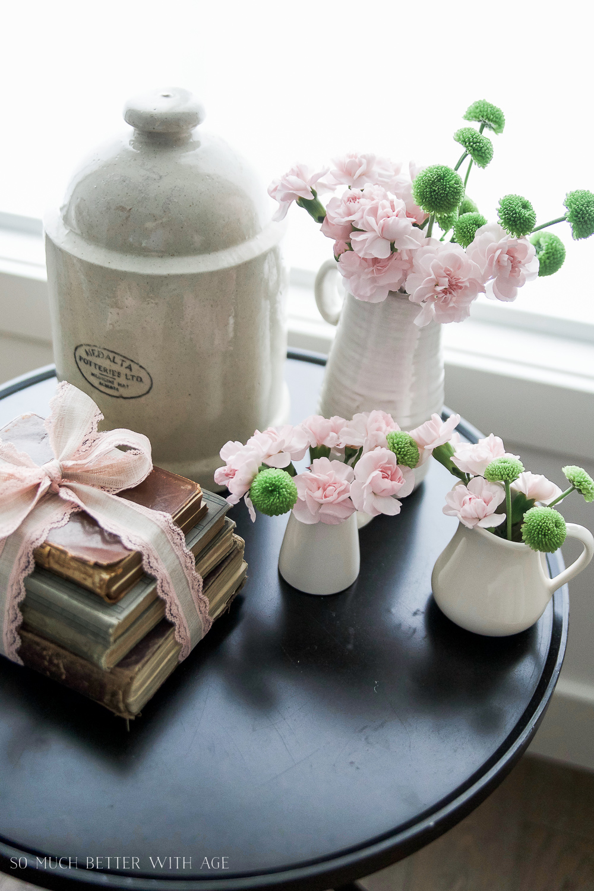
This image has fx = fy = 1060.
the ribbon tail at 155,558 to the pink carnation at 444,283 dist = 27.1cm
viewer distance to the gold-edged book at 133,666 = 70.1cm
point-to-point distance the gold-edged book at 133,666–the stoneware crock at 170,286 = 28.0cm
